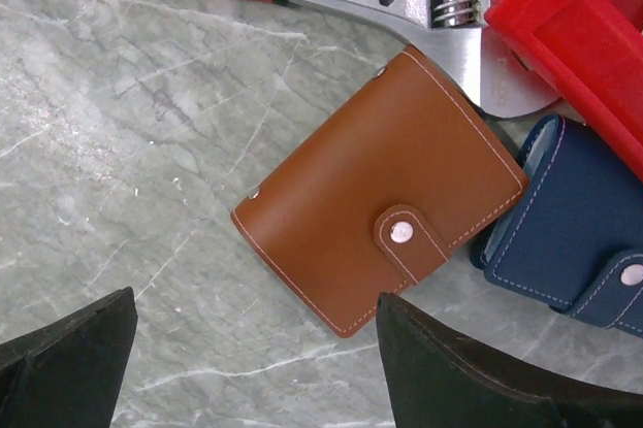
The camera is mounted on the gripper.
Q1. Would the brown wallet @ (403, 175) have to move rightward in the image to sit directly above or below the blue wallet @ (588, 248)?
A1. yes

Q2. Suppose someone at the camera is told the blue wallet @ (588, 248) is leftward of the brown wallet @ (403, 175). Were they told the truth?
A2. no

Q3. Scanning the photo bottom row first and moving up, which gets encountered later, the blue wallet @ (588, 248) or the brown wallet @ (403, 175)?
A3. the brown wallet

